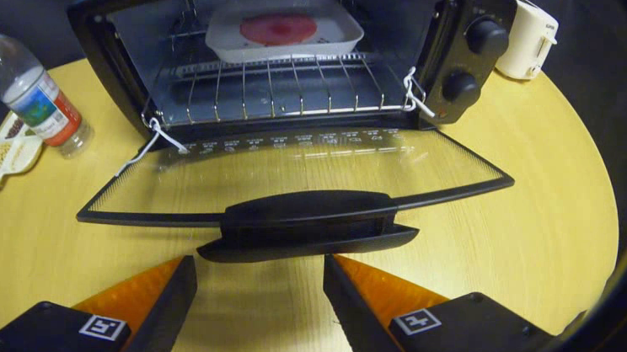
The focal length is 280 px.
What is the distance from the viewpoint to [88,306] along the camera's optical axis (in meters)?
0.07

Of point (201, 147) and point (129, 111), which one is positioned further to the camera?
point (201, 147)

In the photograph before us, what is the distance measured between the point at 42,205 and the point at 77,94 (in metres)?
0.21

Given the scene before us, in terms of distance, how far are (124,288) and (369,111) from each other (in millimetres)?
243

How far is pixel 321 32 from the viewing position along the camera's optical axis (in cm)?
27.5

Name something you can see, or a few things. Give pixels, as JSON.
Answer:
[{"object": "wooden table", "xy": [16, 240]}, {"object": "clear water bottle", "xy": [32, 91]}, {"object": "wire rack", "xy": [273, 89]}, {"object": "white appliance", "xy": [527, 38]}, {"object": "white tray", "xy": [284, 31]}]

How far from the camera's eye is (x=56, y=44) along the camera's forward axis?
32.9 centimetres

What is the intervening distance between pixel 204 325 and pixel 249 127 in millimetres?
200

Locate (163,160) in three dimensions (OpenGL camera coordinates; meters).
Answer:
(-0.145, 0.015, -0.240)

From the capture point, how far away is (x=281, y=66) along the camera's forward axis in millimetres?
271

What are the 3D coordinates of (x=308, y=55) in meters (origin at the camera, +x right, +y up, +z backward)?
(0.000, 0.145, -0.266)

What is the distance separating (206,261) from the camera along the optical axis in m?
0.20

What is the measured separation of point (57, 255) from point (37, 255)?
0.125ft

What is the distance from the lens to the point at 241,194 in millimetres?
232

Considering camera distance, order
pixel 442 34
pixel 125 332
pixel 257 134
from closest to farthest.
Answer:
pixel 125 332 → pixel 442 34 → pixel 257 134

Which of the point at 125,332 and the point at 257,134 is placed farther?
the point at 257,134

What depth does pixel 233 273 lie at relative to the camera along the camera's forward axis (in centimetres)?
20.1

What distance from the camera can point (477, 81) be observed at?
0.21 meters
